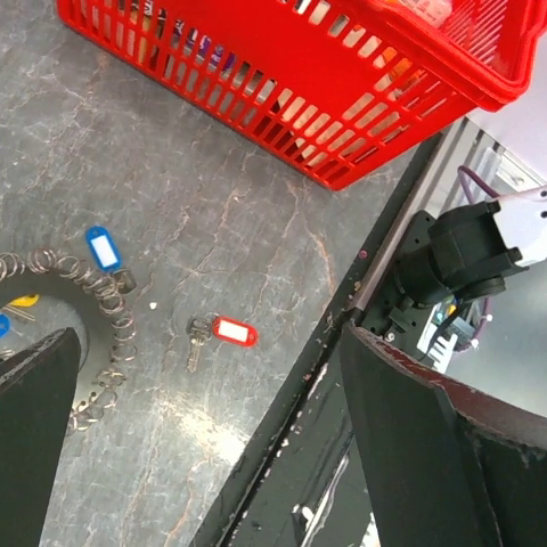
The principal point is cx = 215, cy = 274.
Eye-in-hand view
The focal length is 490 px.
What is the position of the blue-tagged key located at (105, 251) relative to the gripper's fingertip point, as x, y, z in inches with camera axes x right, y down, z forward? -4.1, -1.6, 12.9
